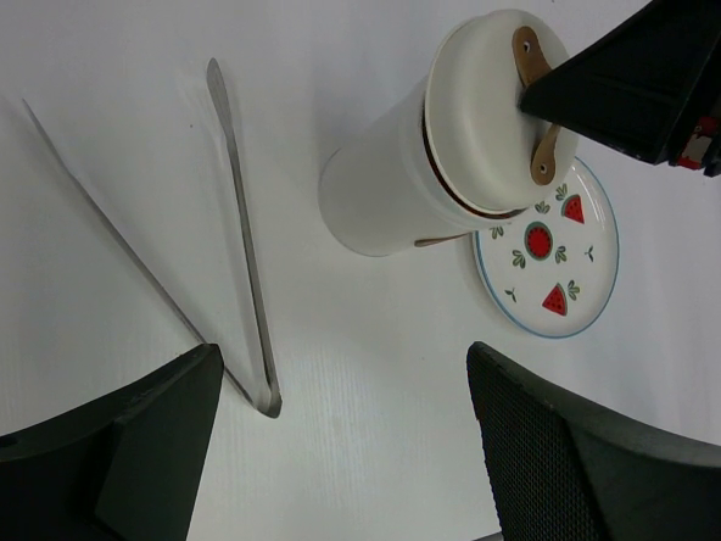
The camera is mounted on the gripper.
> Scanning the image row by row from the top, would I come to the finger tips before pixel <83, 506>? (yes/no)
yes
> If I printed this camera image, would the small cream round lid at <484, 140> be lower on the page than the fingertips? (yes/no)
no
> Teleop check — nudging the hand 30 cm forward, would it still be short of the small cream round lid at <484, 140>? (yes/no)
no
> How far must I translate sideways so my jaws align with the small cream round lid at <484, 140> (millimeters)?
74 right
